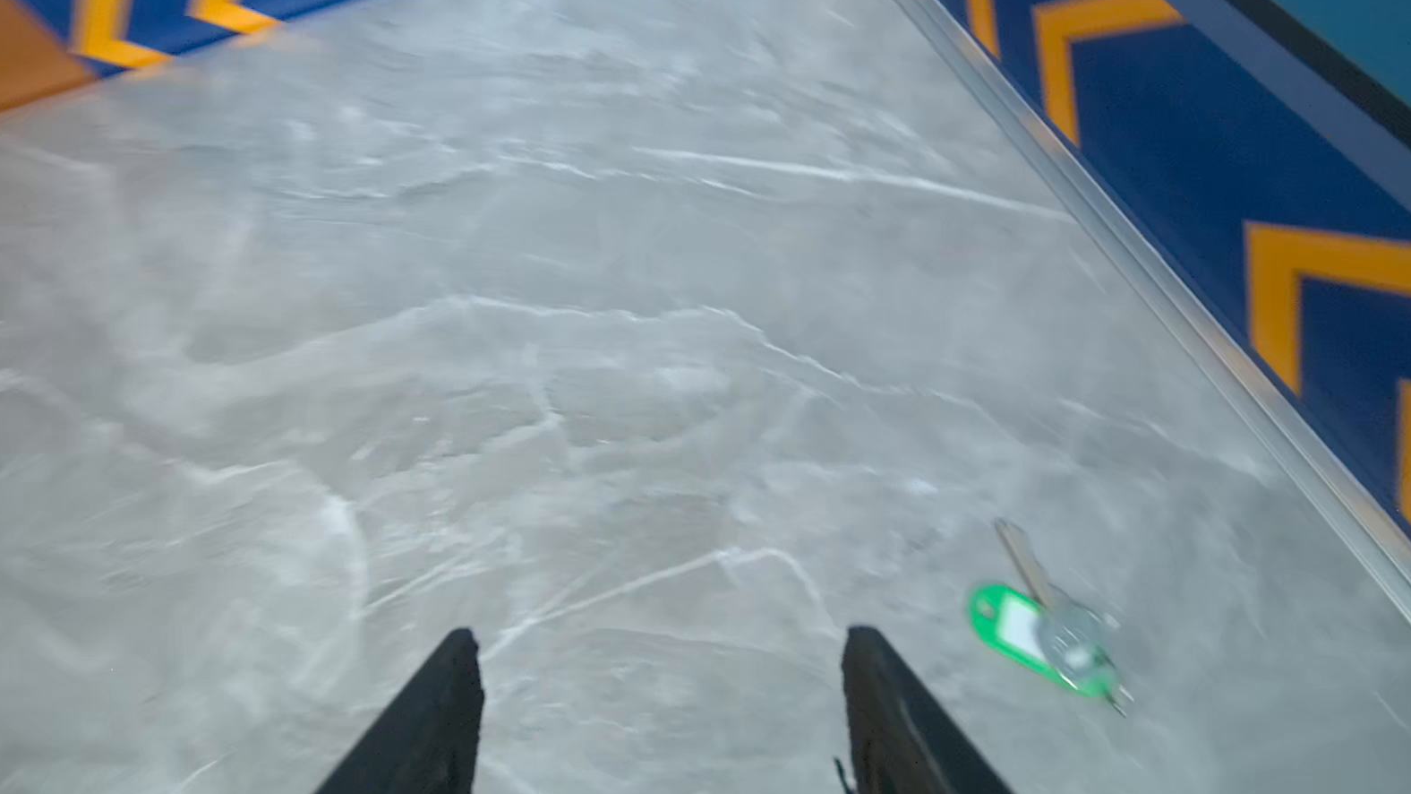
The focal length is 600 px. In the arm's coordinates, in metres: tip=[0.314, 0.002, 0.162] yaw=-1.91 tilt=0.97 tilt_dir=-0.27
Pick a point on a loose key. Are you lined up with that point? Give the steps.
Loose key: at (1041, 637)
Spot straight below the gripper: (698, 659)
Error right in the picture ≈ 0.126 m
Error up in the picture ≈ 0.005 m
Picture right, in the arm's axes = (cos(yaw), sin(yaw)) = (cos(-1.91), sin(-1.91)) = (-0.333, -0.943)
Picture up, in the arm's axes = (-sin(yaw), cos(yaw)) = (0.943, -0.333)
Move = error right * picture right + error up * picture up = 0.126 * (-0.333, -0.943) + 0.005 * (0.943, -0.333) = (-0.037, -0.120) m
Goal = tip + move = (0.314, 0.002) + (-0.037, -0.120) = (0.277, -0.118) m
Distance to move = sqrt((-0.037)^2 + (-0.120)^2) = 0.126 m
Lined up (within 0.02 m)? 0.126 >= 0.02, so no
